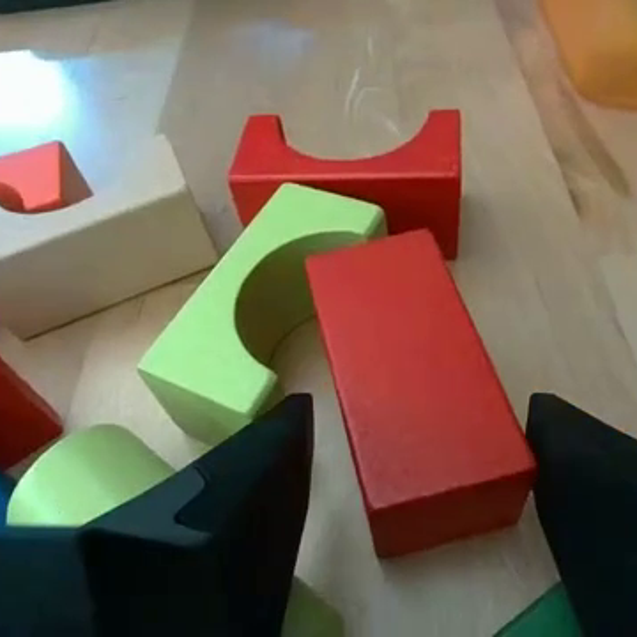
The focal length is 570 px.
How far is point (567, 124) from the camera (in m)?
0.194
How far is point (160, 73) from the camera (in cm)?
24.3
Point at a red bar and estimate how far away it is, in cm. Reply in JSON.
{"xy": [416, 384], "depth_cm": 10.5}
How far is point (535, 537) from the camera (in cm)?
11.5
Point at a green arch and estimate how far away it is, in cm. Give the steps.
Location: (248, 305)
Edges: (175, 422), (351, 198)
Apparent size = √((351 − 175)² + (422 − 198)²) = 285 px
Actual size ≈ 6.6 cm
Distance = focal length × actual size ÷ apparent size = 570 × 6.6 ÷ 285 = 13.2 cm
